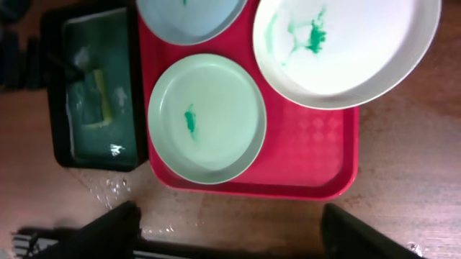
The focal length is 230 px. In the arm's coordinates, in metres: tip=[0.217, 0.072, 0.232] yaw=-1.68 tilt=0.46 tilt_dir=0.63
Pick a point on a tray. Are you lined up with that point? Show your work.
Tray: pixel (303, 169)
Going straight down, the gripper lands at: (284, 139)
Offset right in the picture: about 0.027 m
Offset up in the picture: about -0.040 m
Picture right, in the arm's axes = (cos(yaw), sin(yaw)) = (cos(-1.68), sin(-1.68)) = (-0.109, -0.994)
Picture up, in the arm's axes = (-sin(yaw), cos(yaw)) = (0.994, -0.109)
Move = offset right * picture right + offset up * picture up = 0.027 * (-0.109, -0.994) + (-0.040) * (0.994, -0.109) = (-0.043, -0.022) m
Target = tip + move = (0.217, 0.072) + (-0.043, -0.022) = (0.174, 0.050) m
Distance to move = sqrt((-0.043)^2 + (-0.022)^2) = 0.048 m
Lined up (within 0.02 m)? 0.048 >= 0.02, so no
